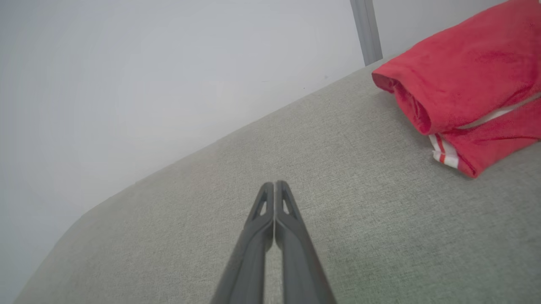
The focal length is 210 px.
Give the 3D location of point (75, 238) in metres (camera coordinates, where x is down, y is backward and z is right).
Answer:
(0.198, -0.458, -0.453)

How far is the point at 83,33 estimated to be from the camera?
45.5 centimetres

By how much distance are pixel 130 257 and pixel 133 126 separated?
459mm

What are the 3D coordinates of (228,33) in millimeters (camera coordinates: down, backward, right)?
(-292, -502, -106)

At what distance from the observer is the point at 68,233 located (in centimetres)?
53.8

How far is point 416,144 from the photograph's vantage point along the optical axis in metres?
0.202

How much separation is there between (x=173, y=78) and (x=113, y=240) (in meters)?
0.406

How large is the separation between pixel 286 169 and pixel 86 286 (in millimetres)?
336

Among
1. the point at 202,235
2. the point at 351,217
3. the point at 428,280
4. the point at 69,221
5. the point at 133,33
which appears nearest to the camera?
the point at 428,280

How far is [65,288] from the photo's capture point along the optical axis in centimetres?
31.0

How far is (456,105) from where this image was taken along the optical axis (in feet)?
0.533

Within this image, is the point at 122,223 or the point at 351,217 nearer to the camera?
the point at 351,217

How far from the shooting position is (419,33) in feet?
1.891

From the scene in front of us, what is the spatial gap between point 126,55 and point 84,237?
0.431m

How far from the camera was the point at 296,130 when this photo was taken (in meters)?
0.318

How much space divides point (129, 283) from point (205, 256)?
117 mm

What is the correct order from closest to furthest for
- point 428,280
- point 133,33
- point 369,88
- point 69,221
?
point 428,280, point 369,88, point 133,33, point 69,221

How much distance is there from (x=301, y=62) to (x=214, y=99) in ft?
0.856

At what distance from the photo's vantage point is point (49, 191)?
0.710 meters

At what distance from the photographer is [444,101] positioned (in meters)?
0.168

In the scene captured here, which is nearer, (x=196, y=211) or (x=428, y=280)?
(x=428, y=280)

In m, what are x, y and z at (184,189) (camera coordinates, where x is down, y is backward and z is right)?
(0.062, -0.340, -0.143)

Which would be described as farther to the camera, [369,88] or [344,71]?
[344,71]
